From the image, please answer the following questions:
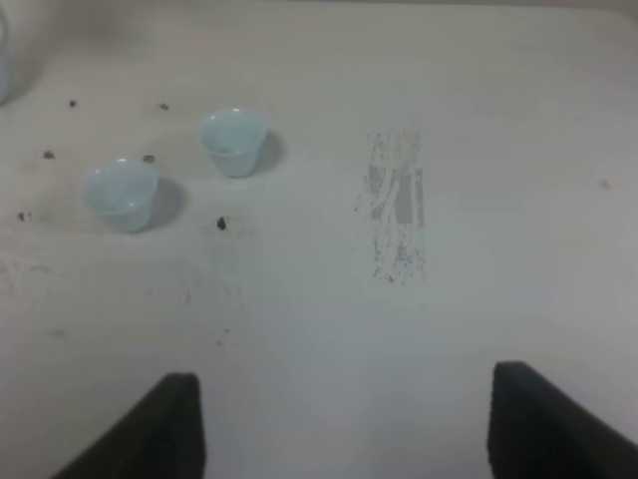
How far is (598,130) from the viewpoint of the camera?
56.6 centimetres

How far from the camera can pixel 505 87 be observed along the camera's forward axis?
1.978 ft

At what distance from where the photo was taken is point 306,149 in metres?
0.54

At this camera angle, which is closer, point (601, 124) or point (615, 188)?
point (615, 188)

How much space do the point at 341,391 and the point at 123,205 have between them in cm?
22.7

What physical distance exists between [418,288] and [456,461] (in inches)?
5.00

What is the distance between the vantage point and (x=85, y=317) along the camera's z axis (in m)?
0.43

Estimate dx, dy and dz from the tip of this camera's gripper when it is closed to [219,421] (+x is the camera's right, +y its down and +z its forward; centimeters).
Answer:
(-6.7, 8.5, 26.6)

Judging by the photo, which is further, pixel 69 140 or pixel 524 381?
pixel 69 140

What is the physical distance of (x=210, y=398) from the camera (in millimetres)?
396

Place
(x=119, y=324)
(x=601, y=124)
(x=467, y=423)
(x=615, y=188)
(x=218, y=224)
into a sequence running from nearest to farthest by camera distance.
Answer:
(x=467, y=423)
(x=119, y=324)
(x=218, y=224)
(x=615, y=188)
(x=601, y=124)

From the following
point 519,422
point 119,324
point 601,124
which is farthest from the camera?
point 601,124

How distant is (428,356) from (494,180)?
18.6 cm

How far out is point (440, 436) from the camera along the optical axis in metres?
0.38

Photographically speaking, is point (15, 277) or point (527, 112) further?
point (527, 112)

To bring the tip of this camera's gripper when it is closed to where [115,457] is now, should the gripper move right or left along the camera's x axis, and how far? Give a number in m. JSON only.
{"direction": "left", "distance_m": 0.031}

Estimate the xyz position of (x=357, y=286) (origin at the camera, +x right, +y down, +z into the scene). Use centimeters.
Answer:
(2.7, 3.5, 45.3)

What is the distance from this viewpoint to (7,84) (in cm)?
58.9

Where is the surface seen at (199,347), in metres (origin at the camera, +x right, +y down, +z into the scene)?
(-0.084, 0.074, 0.419)

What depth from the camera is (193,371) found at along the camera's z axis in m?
0.41

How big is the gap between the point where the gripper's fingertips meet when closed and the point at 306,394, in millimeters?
287

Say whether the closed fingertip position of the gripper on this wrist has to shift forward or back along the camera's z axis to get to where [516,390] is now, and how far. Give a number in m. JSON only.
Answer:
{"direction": "back", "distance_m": 0.017}

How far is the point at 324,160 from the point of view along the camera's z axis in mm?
536

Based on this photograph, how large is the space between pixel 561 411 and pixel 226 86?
54.8cm

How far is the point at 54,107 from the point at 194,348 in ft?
0.98

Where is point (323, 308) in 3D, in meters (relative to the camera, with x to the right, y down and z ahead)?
(0.002, 0.049, 0.440)

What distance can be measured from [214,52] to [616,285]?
1.436 ft
